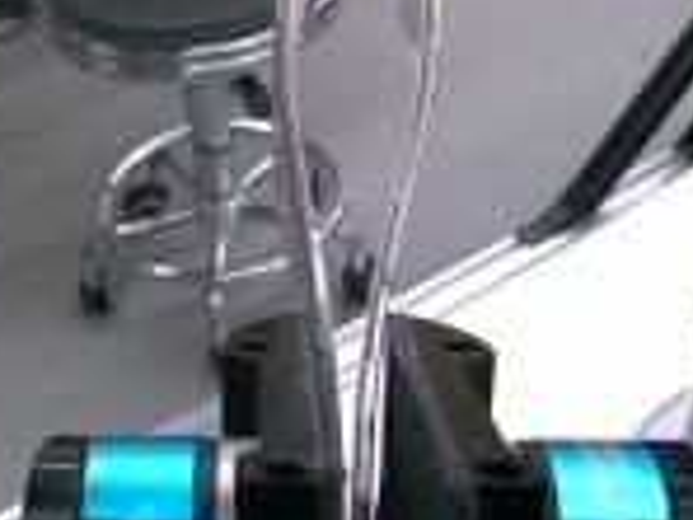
Q: What's the depth to the point at x=72, y=199? In feet, please.
A: About 5 feet.
Q: How far is the point at x=63, y=44 from where the picture was taken? In feet, please.
A: About 3 feet.
Q: If I'm looking through this camera, how far away is the point at x=456, y=142? In feet, please.
A: About 5 feet.
